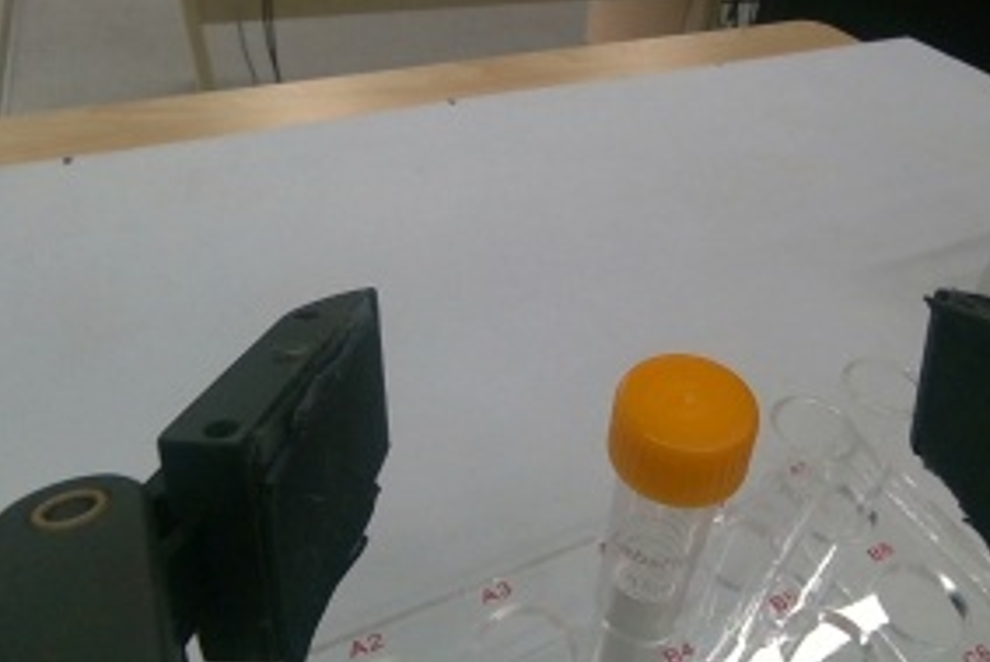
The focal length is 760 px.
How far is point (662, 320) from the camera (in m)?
0.315
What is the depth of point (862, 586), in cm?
22.7
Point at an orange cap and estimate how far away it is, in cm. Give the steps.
Location: (683, 422)
Opposite edges: (663, 503), (700, 357)
Size in the image = √((700 - 663)² + (503 - 357)²) = 151 px
True size ≈ 2.3 cm
Depth = focal length × true size / size in the image = 760 × 2.3 / 151 = 11.6 cm
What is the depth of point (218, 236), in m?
0.332
